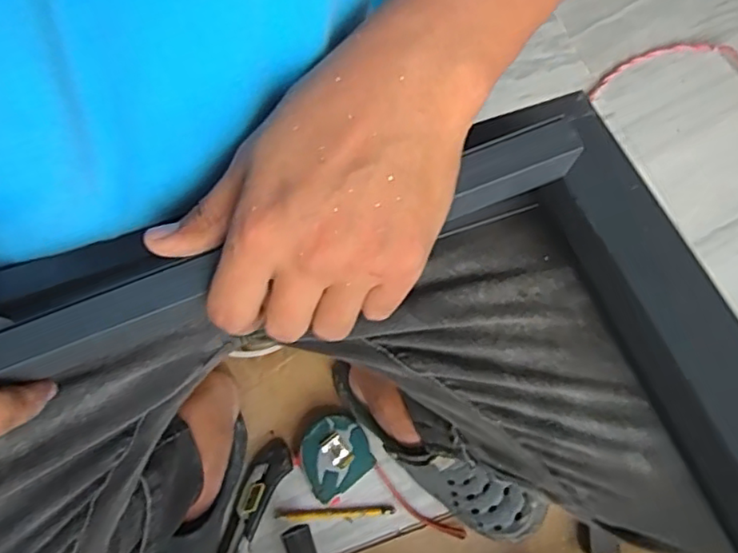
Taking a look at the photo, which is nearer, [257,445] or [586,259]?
[586,259]

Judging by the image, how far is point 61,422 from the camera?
34.3 cm

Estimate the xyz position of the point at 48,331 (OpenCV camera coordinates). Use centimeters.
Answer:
(-14.5, 2.5, 28.1)

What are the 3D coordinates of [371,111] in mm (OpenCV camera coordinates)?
(1, -61, 230)

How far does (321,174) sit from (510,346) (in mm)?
163

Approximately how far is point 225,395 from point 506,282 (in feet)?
1.322

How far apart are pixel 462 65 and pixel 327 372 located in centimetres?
54.2

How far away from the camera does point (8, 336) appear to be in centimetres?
27.4

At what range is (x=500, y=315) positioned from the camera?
0.338m

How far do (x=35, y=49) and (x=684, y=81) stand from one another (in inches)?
35.54

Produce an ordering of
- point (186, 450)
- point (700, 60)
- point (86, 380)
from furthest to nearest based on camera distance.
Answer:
point (700, 60) > point (186, 450) > point (86, 380)

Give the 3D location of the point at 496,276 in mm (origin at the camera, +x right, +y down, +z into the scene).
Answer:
(70, 0, 344)

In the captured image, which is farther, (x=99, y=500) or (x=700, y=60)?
(x=700, y=60)

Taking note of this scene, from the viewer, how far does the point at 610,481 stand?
312mm

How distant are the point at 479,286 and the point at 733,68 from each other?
2.522 ft

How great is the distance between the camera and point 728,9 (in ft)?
3.011

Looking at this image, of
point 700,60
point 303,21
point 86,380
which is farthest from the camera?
point 700,60

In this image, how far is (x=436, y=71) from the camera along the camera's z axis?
0.760 ft

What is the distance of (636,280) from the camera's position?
0.884ft

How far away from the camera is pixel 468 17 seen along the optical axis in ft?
0.764

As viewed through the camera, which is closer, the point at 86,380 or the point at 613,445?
the point at 613,445

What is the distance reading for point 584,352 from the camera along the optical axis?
12.51 inches

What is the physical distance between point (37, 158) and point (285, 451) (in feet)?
1.676
